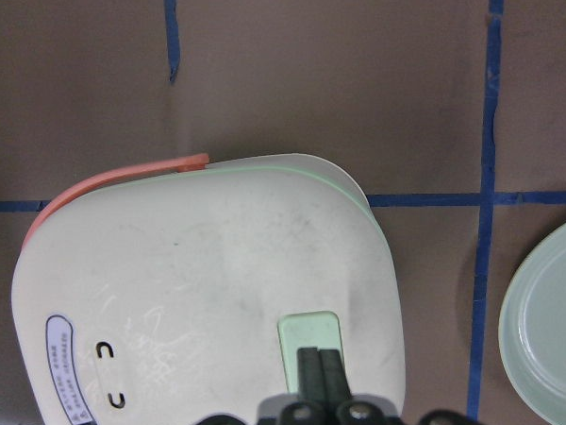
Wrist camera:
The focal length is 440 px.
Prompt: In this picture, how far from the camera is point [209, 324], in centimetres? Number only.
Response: 18.7

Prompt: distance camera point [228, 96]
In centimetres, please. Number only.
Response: 35.0

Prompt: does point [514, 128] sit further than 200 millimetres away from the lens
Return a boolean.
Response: true

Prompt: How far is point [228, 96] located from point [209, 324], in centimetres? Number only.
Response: 21.5

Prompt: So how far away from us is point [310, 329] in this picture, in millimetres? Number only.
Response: 182

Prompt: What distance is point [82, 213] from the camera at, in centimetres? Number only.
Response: 19.5

